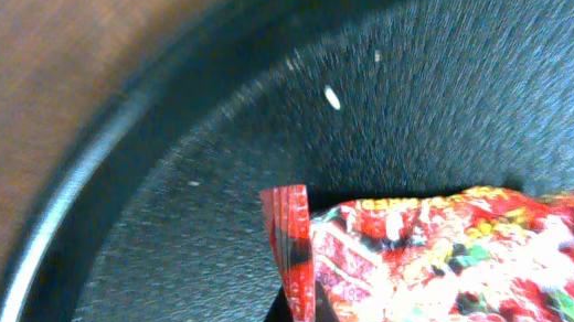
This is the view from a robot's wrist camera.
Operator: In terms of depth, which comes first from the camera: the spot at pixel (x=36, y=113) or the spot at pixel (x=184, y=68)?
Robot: The spot at pixel (x=184, y=68)
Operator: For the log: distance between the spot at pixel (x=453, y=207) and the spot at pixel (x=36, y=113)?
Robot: About 13.7 centimetres
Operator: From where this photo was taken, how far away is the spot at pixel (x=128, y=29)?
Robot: About 10.7 centimetres
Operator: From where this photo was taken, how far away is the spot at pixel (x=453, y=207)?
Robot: About 11.7 centimetres
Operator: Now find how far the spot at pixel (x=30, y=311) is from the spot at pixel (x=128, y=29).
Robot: About 8.9 centimetres
